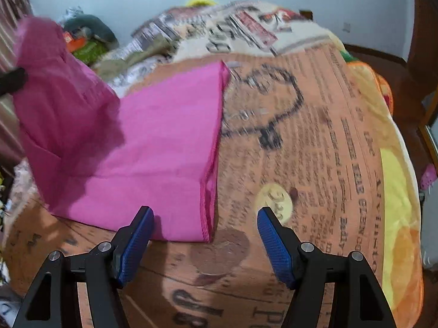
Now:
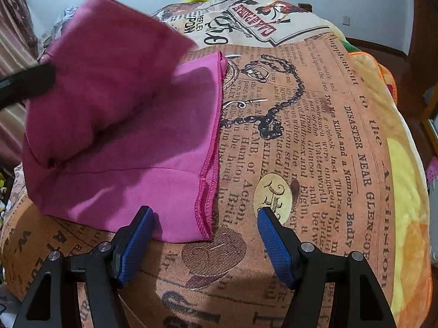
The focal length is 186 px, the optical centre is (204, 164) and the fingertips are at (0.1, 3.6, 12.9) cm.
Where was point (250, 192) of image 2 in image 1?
[250, 199]
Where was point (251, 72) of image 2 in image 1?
[253, 83]
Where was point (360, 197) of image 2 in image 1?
[353, 204]
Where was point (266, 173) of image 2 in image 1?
[266, 183]
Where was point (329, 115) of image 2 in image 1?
[326, 127]
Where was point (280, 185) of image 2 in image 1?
[280, 192]
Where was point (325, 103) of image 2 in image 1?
[323, 115]
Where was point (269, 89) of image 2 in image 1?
[269, 99]
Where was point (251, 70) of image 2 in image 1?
[253, 80]
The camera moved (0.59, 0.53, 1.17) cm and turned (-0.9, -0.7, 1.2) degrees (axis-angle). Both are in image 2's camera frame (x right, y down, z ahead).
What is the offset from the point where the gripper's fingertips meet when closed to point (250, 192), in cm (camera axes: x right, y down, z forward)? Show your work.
In image 1: (250, 199)
Lens distortion: small
With the camera's turn undone = (250, 199) rotated by (0.9, 0.7, -1.2) degrees = (253, 195)
Parallax in x = 253 - 250 = 3 px, too small to triangulate
Depth: about 12.9 cm
Right of the camera = (x - centre x) * depth / focal length = (250 - 204) * 12.9 / 186 = 3.2 cm
Down from the camera = (y - centre y) * depth / focal length = (192 - 164) * 12.9 / 186 = 1.9 cm
From the fingertips = (right, down, depth) - fingertips = (3.2, 1.9, 12.9) - (0.1, 3.6, 12.9) = (3.1, -1.7, 0.0) cm
If I closed now, would that point be between the fingertips? maybe
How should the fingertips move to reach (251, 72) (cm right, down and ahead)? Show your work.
In image 1: (253, 83)
Lens distortion: too large to triangulate
Depth: about 23.9 cm
Right of the camera: about 6.9 cm
Down from the camera: about -13.4 cm
From the fingertips = (right, down, depth) - fingertips = (6.9, -13.4, 23.9) - (0.1, 3.6, 12.9) = (6.8, -17.0, 11.0) cm
If I closed now, would that point be between the fingertips? no
